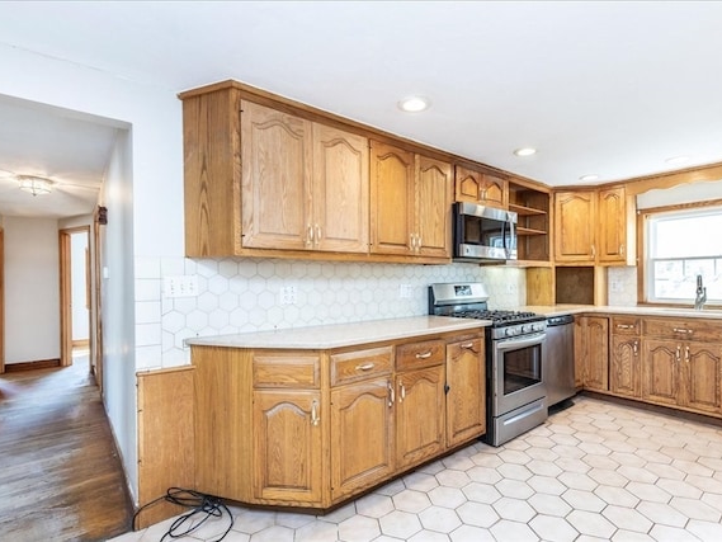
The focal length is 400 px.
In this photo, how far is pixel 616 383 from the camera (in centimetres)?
359

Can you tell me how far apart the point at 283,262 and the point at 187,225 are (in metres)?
0.61

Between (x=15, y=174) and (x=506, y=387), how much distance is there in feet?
14.4

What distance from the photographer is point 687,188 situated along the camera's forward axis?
365cm

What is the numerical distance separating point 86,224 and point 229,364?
193 inches

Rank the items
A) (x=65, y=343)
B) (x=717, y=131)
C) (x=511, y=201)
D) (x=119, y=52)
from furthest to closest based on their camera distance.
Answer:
(x=65, y=343)
(x=511, y=201)
(x=717, y=131)
(x=119, y=52)

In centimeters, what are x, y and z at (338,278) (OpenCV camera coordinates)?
(-16, 5, 280)

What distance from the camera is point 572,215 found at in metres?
4.07

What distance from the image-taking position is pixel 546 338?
10.6ft

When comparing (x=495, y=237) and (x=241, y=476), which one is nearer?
(x=241, y=476)

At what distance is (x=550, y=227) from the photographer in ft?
13.3

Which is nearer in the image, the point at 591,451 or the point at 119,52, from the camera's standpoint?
the point at 119,52

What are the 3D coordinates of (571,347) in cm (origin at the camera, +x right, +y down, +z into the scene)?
(191, 69, 356)

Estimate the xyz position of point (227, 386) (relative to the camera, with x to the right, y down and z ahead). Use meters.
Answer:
(-0.67, 0.58, 2.04)

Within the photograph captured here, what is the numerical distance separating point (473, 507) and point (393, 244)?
159 cm

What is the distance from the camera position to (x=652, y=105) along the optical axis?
2191 millimetres

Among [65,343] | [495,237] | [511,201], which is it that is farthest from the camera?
[65,343]

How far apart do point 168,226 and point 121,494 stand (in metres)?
1.54

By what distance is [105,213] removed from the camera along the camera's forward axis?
320cm

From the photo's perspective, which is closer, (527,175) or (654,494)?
(654,494)

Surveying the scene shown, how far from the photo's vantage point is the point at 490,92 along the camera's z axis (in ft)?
6.73

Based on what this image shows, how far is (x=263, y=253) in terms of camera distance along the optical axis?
210 centimetres

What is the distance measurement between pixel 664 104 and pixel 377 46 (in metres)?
1.70
